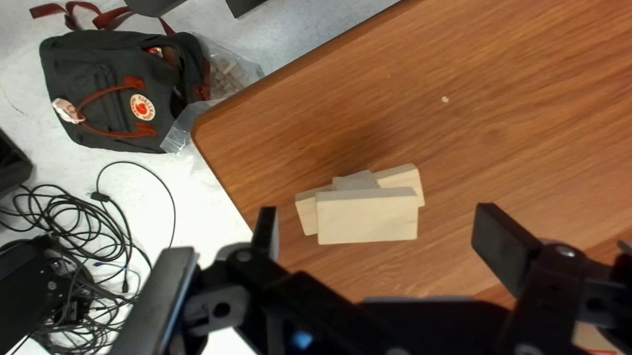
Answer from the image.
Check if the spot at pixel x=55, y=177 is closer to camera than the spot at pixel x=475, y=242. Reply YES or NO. NO
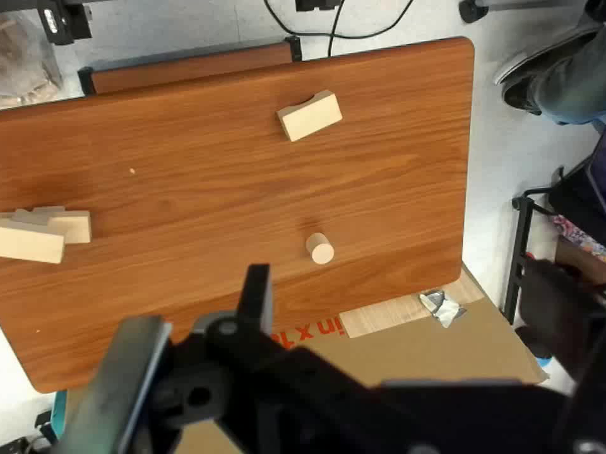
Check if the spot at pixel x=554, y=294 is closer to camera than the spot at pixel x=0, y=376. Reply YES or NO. YES
